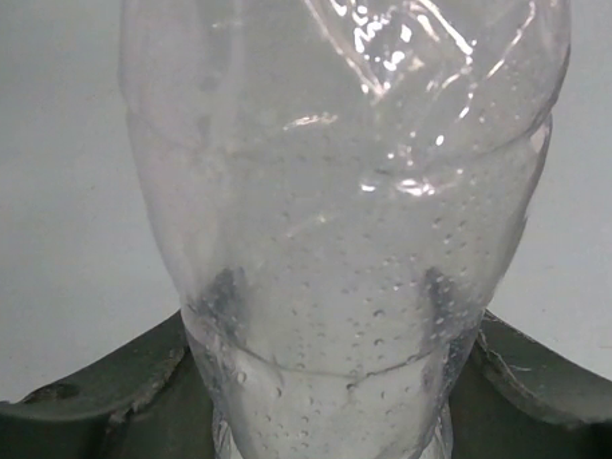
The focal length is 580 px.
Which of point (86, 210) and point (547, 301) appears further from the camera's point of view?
point (86, 210)

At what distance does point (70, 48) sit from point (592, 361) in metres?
0.40

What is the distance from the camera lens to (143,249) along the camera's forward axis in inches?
15.08

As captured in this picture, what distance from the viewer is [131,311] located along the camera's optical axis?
381mm

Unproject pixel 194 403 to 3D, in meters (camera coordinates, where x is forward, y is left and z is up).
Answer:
(0.095, 0.018, -0.028)

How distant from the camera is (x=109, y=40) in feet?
1.35

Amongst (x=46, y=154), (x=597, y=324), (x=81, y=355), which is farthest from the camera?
(x=46, y=154)

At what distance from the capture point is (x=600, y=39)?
1.004 ft

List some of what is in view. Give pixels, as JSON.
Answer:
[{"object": "clear unlabelled bottle", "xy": [352, 158]}]

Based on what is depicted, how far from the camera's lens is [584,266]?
29.7cm

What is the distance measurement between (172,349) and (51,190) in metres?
0.35

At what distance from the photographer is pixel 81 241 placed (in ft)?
1.31

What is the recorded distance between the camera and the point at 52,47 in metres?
0.43

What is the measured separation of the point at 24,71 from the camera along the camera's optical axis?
43.3cm

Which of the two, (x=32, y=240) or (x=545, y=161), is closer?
(x=545, y=161)

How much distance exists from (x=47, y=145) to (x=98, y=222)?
73 millimetres

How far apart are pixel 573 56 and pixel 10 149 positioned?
15.13 inches

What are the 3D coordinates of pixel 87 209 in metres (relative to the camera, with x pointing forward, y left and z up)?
(0.401, 0.147, 0.014)
